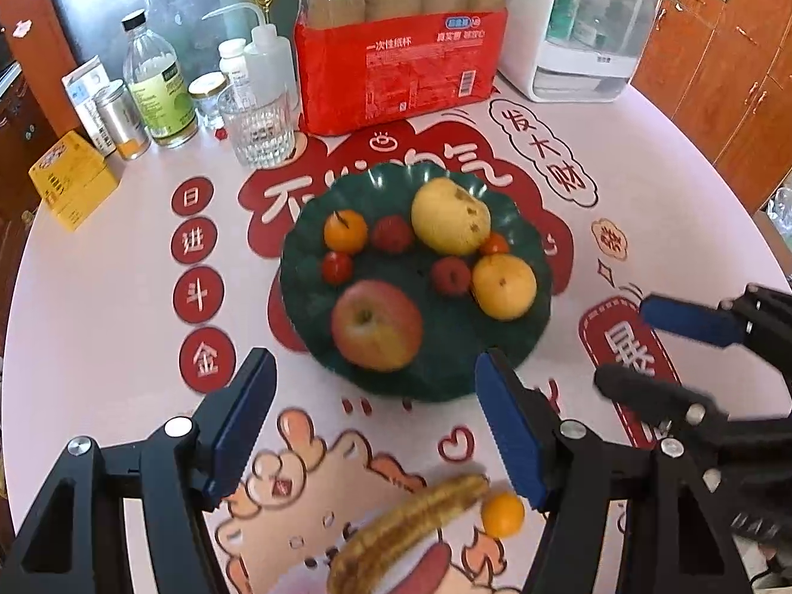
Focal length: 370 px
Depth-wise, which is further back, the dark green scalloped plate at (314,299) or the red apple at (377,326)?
The dark green scalloped plate is more distant.

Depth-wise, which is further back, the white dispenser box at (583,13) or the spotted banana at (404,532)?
The white dispenser box is more distant.

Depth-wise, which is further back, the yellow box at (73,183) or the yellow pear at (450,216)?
The yellow box is more distant.

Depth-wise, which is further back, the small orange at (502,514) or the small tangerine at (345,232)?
The small tangerine is more distant.

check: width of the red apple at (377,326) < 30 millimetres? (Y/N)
N.

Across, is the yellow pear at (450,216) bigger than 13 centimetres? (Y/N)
N.

